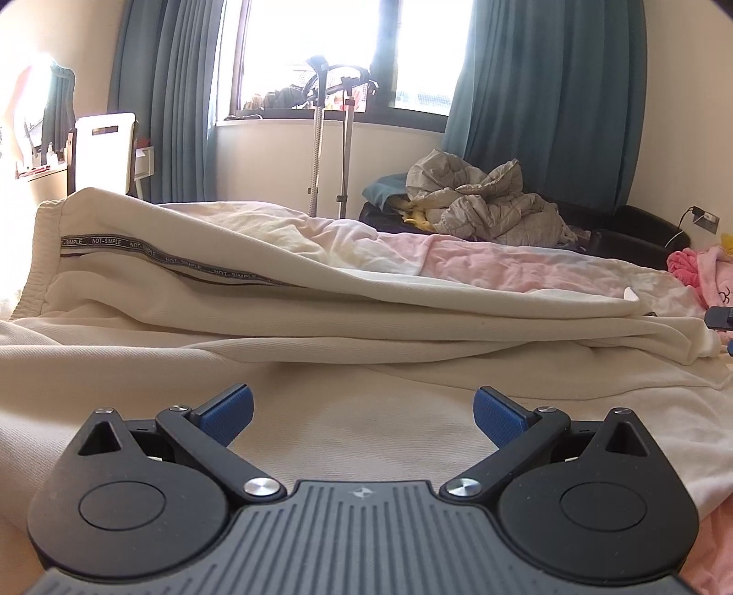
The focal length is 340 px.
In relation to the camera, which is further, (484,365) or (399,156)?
(399,156)

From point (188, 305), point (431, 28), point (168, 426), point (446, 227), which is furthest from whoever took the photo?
point (431, 28)

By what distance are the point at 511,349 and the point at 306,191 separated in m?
1.53

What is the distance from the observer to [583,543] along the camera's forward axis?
0.04m

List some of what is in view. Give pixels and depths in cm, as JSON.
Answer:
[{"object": "cream sweatshirt", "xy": [275, 311], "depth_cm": 25.7}, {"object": "white chair", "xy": [103, 151], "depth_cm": 88.9}]

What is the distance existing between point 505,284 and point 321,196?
1206mm

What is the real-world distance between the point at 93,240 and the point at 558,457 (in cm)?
37.7

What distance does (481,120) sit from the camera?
1.41 meters

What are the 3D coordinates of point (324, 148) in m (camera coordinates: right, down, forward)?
(-0.186, -0.759, 1.528)

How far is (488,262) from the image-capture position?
0.54m

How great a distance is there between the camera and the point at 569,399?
266mm

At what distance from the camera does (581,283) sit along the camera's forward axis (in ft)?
1.78

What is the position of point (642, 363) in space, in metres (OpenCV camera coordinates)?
(0.340, 0.070, 0.311)

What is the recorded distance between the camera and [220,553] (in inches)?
1.57

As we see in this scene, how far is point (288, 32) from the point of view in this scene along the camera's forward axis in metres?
1.43

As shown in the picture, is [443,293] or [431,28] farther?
[431,28]

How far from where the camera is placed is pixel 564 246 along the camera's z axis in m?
1.20

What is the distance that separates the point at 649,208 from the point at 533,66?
3.373 ft
